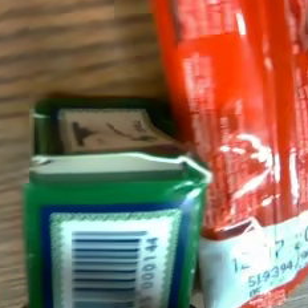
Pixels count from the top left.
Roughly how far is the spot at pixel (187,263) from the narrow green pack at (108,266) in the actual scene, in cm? 1.2 cm
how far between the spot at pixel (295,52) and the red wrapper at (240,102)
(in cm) 1.3 cm
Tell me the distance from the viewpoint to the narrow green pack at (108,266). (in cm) 6.2 cm
